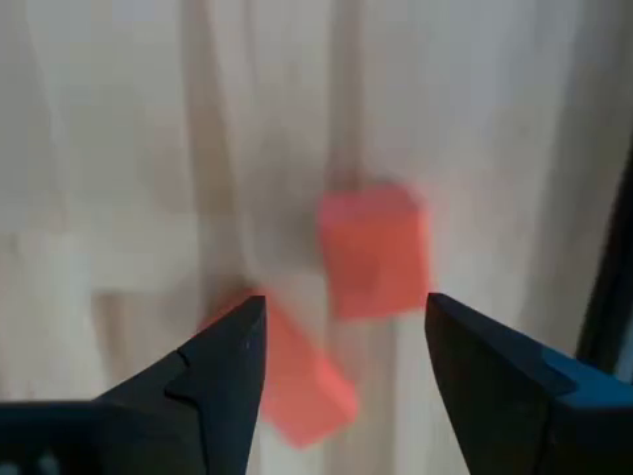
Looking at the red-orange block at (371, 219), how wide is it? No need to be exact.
1 in.

